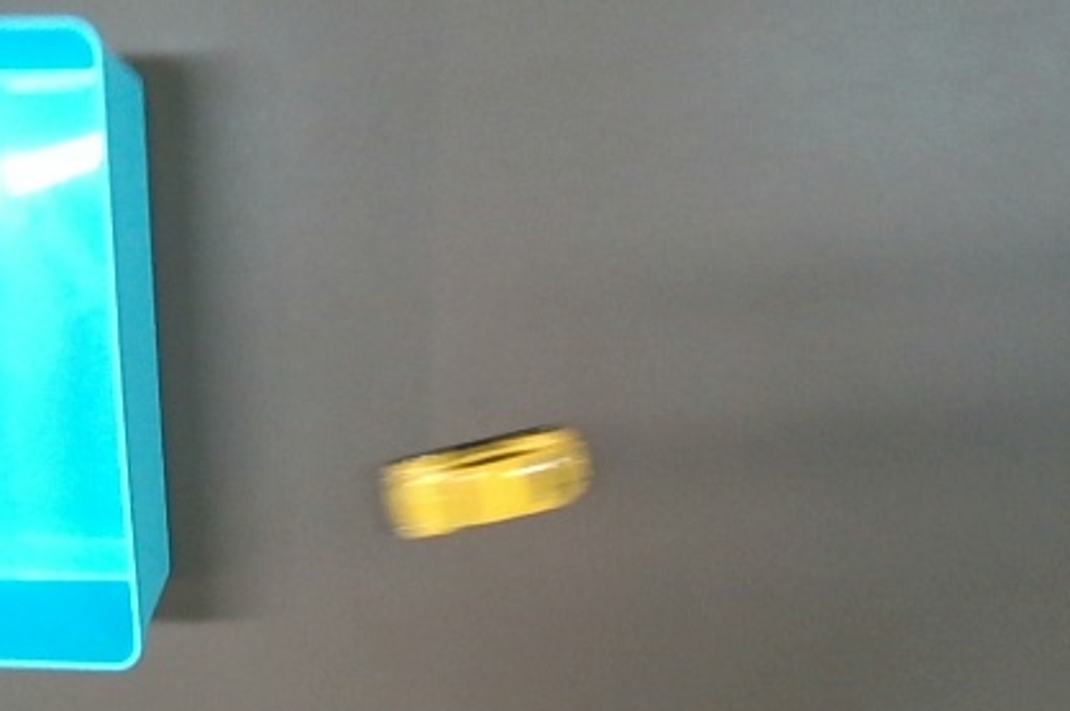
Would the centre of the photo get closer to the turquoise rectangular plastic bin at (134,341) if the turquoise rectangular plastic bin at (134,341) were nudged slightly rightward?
yes

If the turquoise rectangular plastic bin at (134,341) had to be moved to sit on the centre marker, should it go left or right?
right

